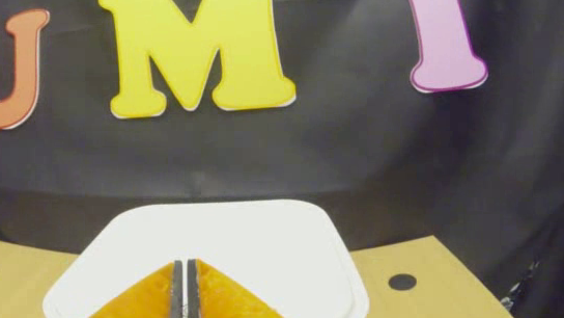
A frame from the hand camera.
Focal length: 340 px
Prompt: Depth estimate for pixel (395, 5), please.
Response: Maybe 20.6 in.

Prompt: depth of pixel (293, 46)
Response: Approximately 21.8 in.

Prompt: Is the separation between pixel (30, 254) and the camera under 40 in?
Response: Yes

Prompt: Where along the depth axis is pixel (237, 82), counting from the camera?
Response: The camera is 22.4 in from pixel (237, 82).

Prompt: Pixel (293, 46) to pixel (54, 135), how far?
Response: That's roughly 20.4 in.

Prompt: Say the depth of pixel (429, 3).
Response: 20.0 in, roughly.

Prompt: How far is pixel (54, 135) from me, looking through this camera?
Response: Pixel (54, 135) sits about 22.0 in away.

